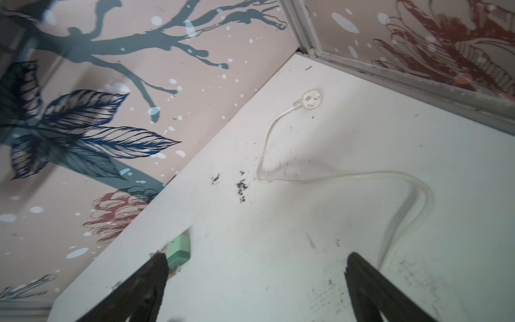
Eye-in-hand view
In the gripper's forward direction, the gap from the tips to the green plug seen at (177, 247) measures 17 cm.
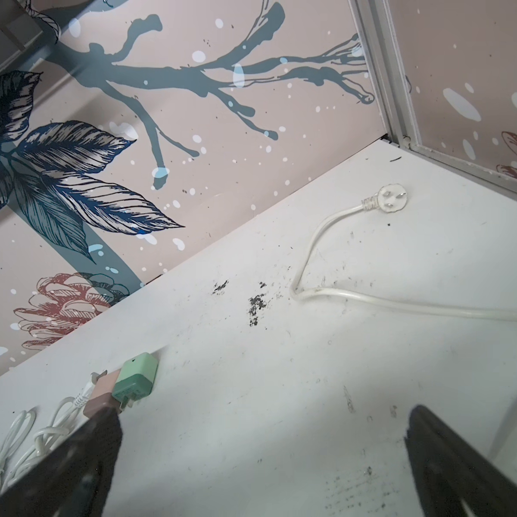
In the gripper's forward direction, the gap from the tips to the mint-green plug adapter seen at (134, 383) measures 18 cm.
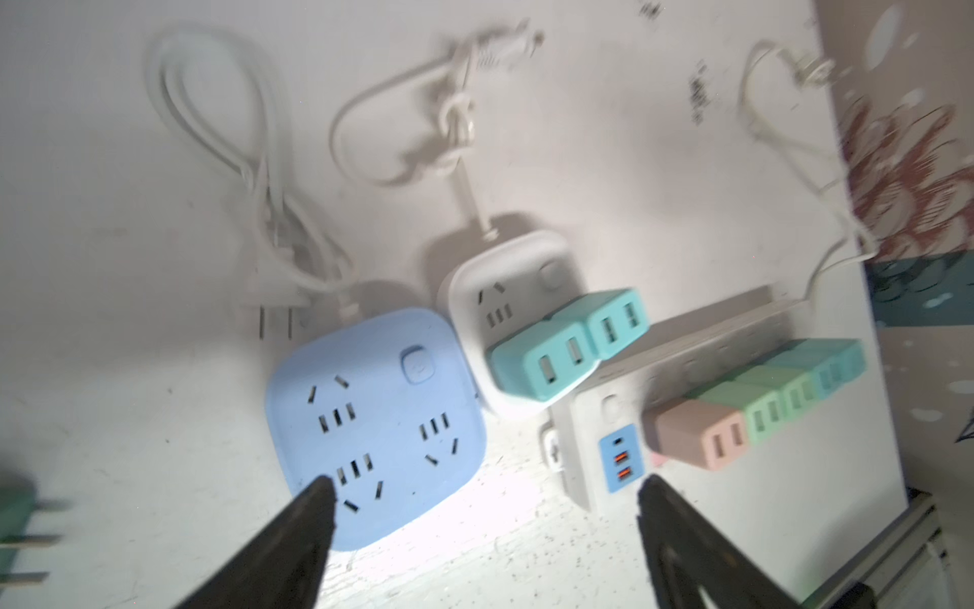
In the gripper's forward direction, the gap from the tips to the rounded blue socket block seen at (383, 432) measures 6 cm.
